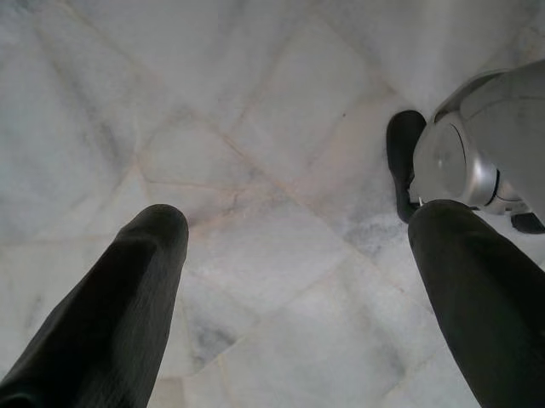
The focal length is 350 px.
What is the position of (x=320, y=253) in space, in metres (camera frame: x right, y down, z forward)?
(0.083, 0.091, 0.615)

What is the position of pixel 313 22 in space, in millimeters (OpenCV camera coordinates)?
(64, -290, 548)

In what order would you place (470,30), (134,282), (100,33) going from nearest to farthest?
(134,282)
(470,30)
(100,33)

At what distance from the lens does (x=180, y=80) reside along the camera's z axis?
58.5cm

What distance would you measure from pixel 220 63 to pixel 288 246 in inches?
13.21

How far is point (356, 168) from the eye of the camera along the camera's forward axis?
1.912 ft

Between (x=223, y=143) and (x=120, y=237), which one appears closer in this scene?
(x=120, y=237)

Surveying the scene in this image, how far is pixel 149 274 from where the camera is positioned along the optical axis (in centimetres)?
7.3

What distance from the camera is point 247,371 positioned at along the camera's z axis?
0.668m

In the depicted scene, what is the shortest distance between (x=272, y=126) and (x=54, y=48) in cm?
40.8

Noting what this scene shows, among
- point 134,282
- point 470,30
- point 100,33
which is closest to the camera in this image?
point 134,282

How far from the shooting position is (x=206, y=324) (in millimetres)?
659

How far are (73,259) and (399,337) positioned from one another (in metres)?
0.640

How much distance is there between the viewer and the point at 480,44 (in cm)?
53.0

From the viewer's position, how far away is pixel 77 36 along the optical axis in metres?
0.591

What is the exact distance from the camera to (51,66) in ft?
1.985

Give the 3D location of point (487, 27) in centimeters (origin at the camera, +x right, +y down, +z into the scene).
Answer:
(33.0, -27.1, 52.5)

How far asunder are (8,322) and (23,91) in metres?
0.475

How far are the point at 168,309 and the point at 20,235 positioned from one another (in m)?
0.760

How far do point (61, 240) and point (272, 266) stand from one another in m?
0.413

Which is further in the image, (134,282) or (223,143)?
(223,143)

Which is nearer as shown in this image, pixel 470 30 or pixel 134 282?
pixel 134 282

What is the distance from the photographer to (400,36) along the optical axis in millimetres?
539
